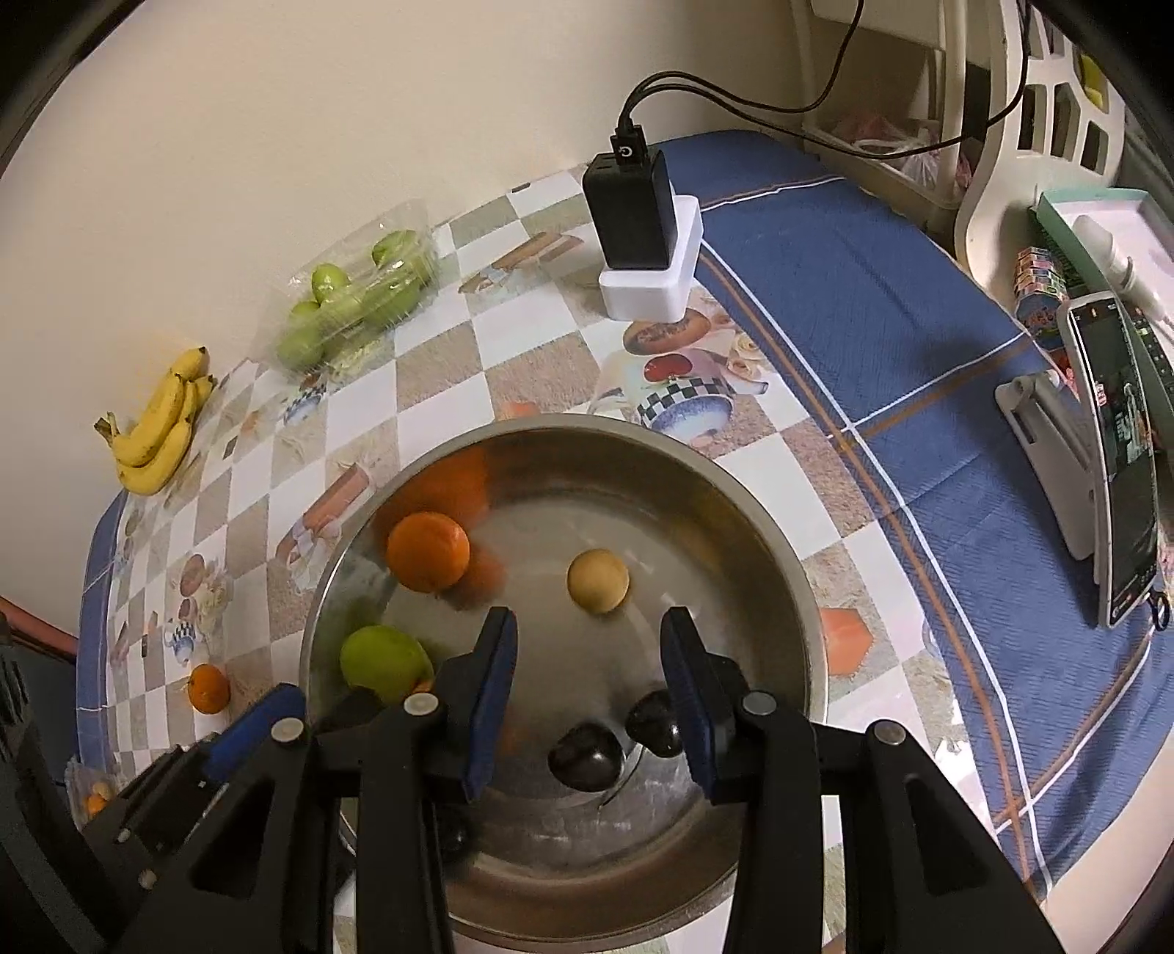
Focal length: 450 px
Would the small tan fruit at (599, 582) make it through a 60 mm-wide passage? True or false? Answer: true
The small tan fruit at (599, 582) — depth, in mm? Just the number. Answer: 176
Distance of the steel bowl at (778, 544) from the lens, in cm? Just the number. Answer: 15.1
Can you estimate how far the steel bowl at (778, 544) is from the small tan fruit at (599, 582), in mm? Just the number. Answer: 71
